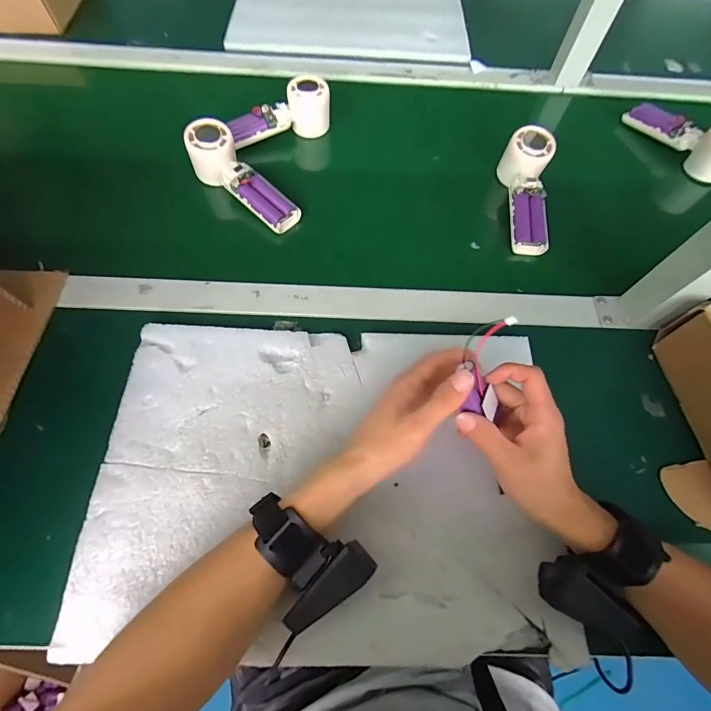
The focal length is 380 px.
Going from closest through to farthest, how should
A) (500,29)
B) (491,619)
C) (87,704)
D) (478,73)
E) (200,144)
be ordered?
(87,704), (491,619), (200,144), (478,73), (500,29)

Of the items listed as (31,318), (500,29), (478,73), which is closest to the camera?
(31,318)

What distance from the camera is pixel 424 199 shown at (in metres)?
0.566

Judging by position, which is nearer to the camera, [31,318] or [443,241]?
[31,318]

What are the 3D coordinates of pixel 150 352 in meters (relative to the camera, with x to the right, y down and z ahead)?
(-0.205, -0.003, 0.382)

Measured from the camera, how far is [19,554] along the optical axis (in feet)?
1.028

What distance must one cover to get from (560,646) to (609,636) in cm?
3.7

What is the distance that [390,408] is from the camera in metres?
0.297

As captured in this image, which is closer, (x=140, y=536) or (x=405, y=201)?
(x=140, y=536)

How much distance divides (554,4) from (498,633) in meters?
1.056

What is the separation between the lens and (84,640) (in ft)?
0.937

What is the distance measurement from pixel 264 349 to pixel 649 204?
0.637m

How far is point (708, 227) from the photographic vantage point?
0.332m

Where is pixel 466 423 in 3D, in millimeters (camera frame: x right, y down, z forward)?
(83, 51, 287)

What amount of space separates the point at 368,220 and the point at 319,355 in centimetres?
31.3

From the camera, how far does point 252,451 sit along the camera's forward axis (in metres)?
0.349

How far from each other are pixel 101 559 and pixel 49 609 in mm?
50

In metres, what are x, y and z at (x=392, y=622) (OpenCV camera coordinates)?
(0.029, 0.208, 0.298)

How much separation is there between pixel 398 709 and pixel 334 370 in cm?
33.6

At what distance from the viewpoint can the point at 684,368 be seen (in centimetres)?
37.8

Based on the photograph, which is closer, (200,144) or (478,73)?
(200,144)

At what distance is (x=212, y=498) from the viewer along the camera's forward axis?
1.079 ft

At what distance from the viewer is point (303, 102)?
0.515 m
